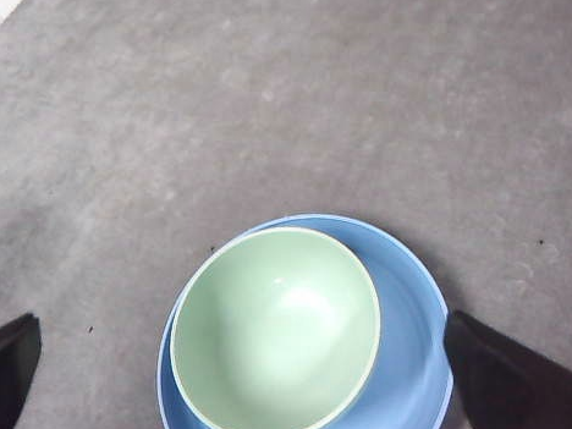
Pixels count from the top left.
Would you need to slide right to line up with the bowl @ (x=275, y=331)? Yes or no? Yes.
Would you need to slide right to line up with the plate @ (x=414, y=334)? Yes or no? Yes.
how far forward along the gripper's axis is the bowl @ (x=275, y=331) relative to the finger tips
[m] Approximately 0.230 m.
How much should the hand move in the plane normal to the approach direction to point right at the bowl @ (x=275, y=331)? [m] Right 0.024 m / down 0.161 m.
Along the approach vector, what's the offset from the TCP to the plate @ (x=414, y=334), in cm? Approximately 19.7 cm.
